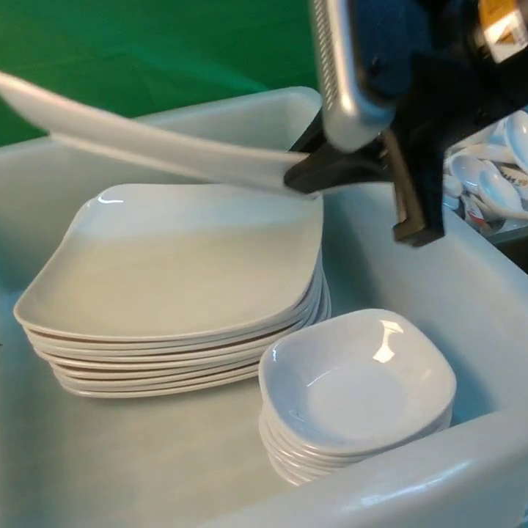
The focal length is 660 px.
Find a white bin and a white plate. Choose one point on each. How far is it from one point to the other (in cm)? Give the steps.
White bin: at (0, 452), depth: about 53.6 cm
White plate: at (182, 261), depth: about 59.9 cm
Gap in the image plane: about 20.2 cm
Depth gap = 59.9 - 53.6 = 6.3 cm
Straight-line distance = sqrt(gap in the image plane^2 + depth gap^2) = sqrt(20.2^2 + 6.3^2) = 21.2 cm
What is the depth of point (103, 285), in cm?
57.6
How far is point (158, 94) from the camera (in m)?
0.717
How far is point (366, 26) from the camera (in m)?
0.278
